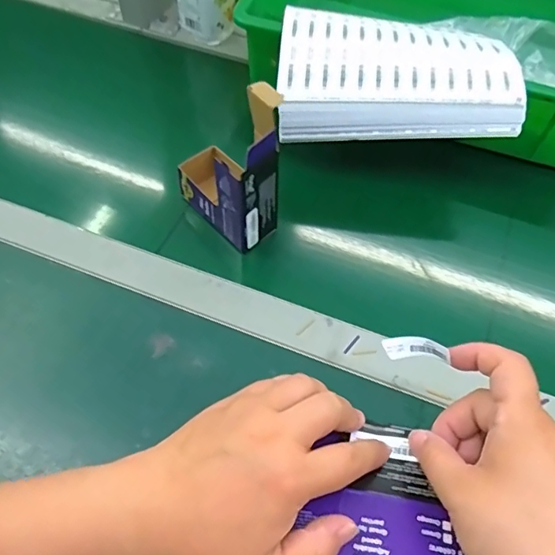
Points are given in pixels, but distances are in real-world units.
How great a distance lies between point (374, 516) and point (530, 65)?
17.89 inches

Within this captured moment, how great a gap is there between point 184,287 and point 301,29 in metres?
0.264

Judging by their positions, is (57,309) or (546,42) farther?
(546,42)

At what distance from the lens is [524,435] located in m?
0.239

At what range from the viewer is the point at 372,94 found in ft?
1.459

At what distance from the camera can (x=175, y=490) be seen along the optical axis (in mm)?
251

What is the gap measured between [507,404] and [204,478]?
0.517ft

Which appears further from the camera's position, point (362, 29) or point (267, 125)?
point (362, 29)

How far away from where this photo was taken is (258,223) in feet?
1.477

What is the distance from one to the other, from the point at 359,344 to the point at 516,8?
0.570 meters

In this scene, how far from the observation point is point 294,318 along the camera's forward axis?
1.397ft

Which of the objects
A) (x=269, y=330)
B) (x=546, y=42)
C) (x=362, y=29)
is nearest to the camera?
(x=269, y=330)

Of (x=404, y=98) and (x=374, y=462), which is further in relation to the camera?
(x=404, y=98)

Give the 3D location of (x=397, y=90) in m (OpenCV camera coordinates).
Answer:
(0.107, -0.166, 0.444)

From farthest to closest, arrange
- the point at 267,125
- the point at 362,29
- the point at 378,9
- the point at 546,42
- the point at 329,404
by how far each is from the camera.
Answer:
1. the point at 378,9
2. the point at 546,42
3. the point at 362,29
4. the point at 267,125
5. the point at 329,404

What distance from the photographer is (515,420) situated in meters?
0.246

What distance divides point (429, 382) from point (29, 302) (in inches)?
14.32

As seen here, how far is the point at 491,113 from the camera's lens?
0.436 m

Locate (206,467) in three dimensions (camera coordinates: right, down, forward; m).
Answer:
(-0.036, 0.096, 0.253)

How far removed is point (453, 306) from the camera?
449 millimetres

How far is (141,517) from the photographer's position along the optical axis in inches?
9.67

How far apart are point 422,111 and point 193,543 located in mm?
382

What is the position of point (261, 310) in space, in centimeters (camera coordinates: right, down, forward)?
(-1.4, 2.8, 43.2)
